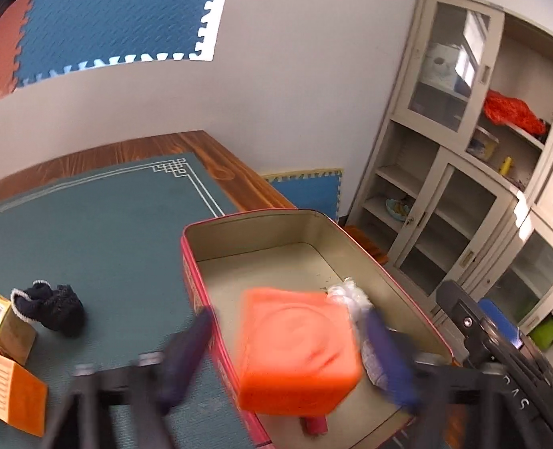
What distance is the red tin near (245, 222) from the camera at? Answer in mm. No need to be exact. 276 millimetres
Determine the distance from the red tin near (245, 222) to point (485, 252). Answer in mm. No need to be exact. 1210 millimetres
point (329, 124) further from lens than point (158, 147)
Reply YES or NO. YES
Next, the distance between point (180, 442) and point (279, 70). Answer in mm. No need to be exact. 905 millimetres
Does point (485, 252) fall at a range of less than 2000 millimetres from the camera? Reply YES or NO. YES
delta depth point (493, 185) vs point (153, 296)? Answer in mm. No need to be exact. 548 millimetres
Distance between point (329, 124) and point (158, 147) please
Answer in mm. No need to be exact. 722 millimetres
Compute the depth of point (180, 442) in camera coordinates. Answer in mm. No need to be exact. 120 millimetres
